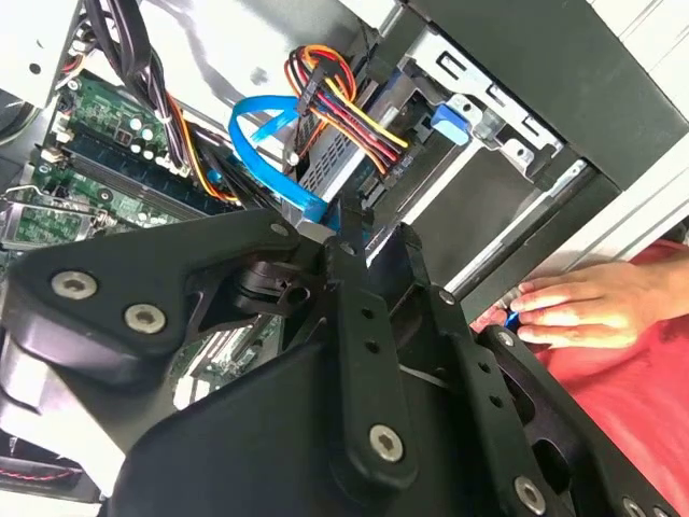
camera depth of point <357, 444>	6.0 centimeters
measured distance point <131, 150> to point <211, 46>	9.3 centimeters
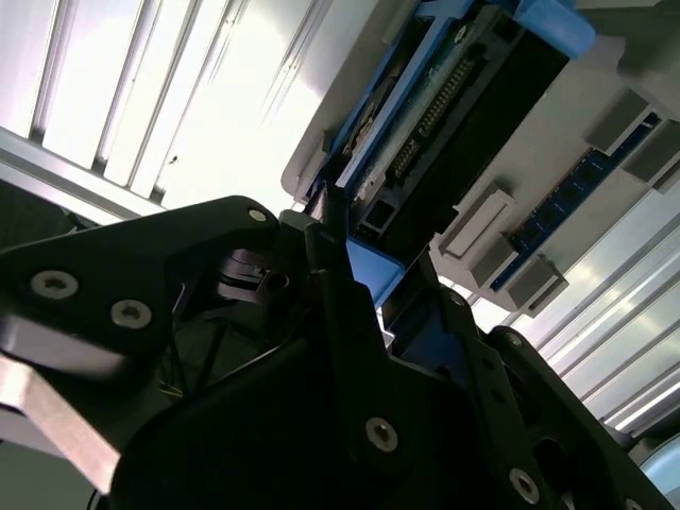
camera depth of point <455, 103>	11.3 centimeters
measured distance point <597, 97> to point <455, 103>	18.6 centimeters
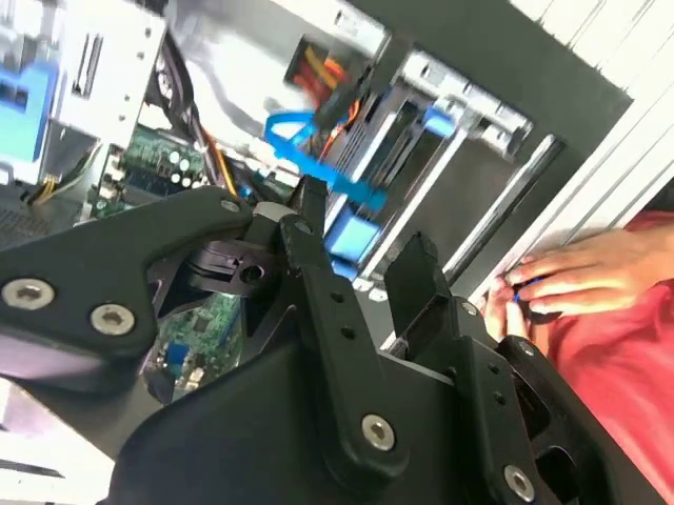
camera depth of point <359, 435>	6.1 centimeters
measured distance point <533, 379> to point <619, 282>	41.6 centimeters
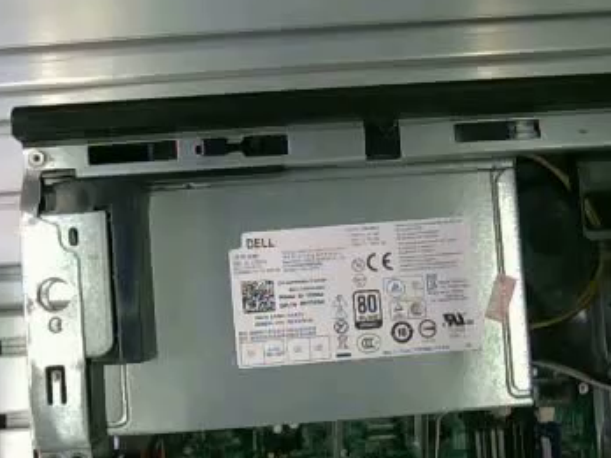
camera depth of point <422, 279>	22.4 centimeters
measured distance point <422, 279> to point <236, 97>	8.1 centimeters
